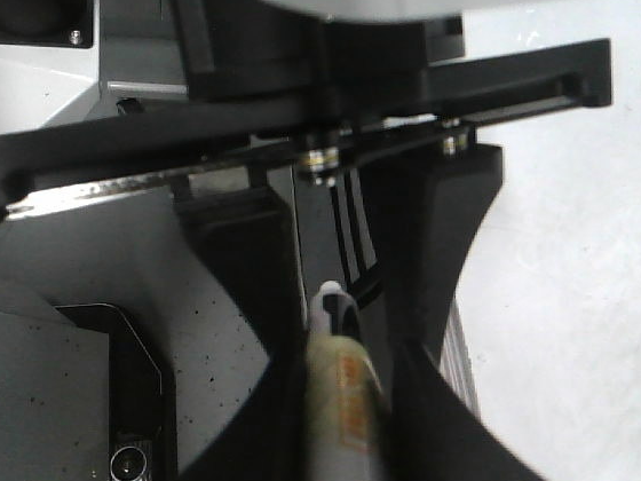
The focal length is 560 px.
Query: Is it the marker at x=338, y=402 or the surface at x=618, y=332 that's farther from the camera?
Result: The surface at x=618, y=332
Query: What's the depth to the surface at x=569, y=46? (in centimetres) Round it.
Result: 12 cm
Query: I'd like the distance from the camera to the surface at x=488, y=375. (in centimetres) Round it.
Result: 26 cm
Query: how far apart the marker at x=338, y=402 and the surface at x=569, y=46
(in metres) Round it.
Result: 0.09 m
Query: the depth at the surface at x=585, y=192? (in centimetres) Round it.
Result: 25 cm
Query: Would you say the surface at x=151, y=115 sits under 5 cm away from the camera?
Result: Nope
